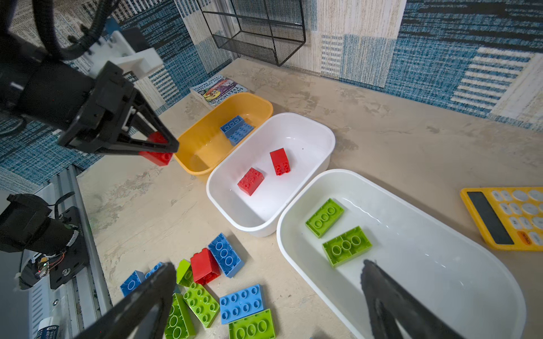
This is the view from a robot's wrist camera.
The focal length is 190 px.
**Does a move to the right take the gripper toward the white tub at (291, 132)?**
yes

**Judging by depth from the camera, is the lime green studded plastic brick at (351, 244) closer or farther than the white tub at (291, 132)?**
closer

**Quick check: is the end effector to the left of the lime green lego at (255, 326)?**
no

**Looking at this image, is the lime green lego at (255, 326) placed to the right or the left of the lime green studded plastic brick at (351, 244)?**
left

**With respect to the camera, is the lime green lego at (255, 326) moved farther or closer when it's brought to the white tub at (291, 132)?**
farther

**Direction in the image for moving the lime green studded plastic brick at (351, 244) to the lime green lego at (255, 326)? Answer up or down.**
down

